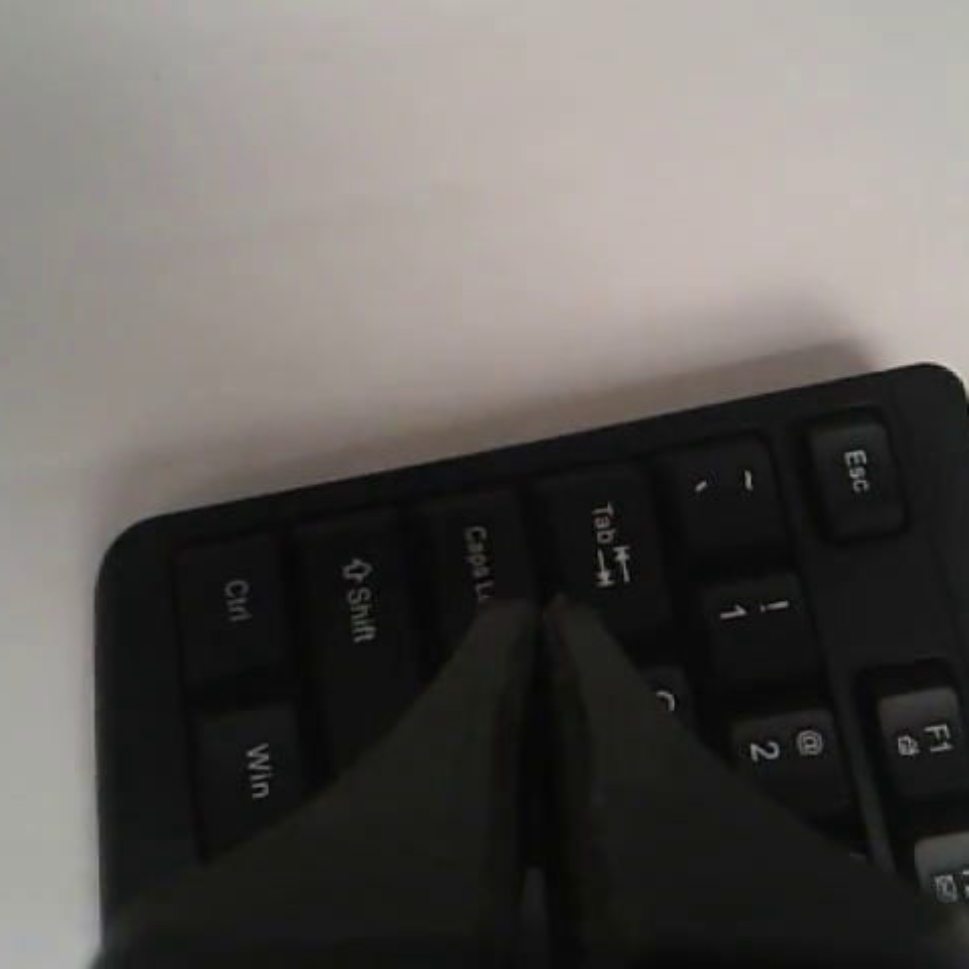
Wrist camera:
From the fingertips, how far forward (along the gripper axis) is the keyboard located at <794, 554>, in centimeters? 3.1 cm
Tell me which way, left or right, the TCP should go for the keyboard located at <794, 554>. right
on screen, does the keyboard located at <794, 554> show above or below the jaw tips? above
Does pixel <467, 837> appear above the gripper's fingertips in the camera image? no
